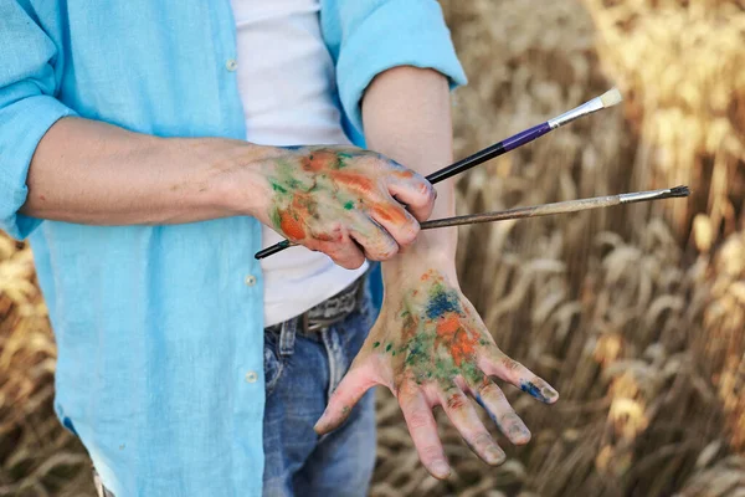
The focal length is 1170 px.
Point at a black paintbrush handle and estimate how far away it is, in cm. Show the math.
Position in the image: (431, 179)
Edges: (255, 256), (503, 147)
Apparent span = sqrt((503 - 255)^2 + (256 - 147)^2) = 271 px
True span ≈ 20.5 cm
Depth = focal length * true span / apparent span = 1170 * 20.5 / 271 = 88.5 cm
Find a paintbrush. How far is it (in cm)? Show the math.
Position in the image: (498, 148)
Edges: (257, 257), (620, 93)
Apparent span = sqrt((620 - 257)^2 + (257 - 93)^2) = 398 px
True span ≈ 29.9 cm
Depth = focal length * true span / apparent span = 1170 * 29.9 / 398 = 87.9 cm
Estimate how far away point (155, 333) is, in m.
0.912
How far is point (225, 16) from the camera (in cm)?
89.5
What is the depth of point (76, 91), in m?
0.894
